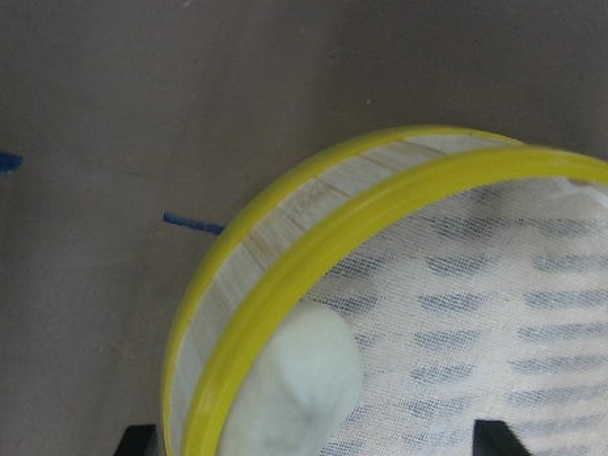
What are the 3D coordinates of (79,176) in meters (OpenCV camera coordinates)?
(-0.079, -0.018, 0.209)

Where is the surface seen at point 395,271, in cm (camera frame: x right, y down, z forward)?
(3.4, 1.6, 23.0)

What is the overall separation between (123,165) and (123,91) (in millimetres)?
26

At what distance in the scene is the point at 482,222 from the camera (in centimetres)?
23.5

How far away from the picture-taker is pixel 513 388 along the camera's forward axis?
0.266 m

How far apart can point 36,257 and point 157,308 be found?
0.160ft

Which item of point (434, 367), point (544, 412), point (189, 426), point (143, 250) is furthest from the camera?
point (544, 412)

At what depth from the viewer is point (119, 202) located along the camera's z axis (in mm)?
216

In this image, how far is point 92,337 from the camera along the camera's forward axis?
8.91 inches

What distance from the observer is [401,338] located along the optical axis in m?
0.240

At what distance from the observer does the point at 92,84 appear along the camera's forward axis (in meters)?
0.202

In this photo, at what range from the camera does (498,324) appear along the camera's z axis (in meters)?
0.253

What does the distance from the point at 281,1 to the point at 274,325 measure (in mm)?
115

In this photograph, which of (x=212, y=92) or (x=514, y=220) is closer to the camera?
(x=212, y=92)

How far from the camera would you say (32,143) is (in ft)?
0.659

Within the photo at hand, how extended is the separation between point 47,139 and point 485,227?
16.2 cm

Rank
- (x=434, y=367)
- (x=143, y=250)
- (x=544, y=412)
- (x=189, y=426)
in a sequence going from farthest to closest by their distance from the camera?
(x=544, y=412), (x=434, y=367), (x=143, y=250), (x=189, y=426)

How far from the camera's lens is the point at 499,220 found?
0.237m

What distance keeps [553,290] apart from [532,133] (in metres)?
0.067

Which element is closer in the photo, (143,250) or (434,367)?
(143,250)

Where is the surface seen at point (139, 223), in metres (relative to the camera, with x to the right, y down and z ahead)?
(-0.060, -0.002, 0.220)

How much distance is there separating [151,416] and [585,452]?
194mm
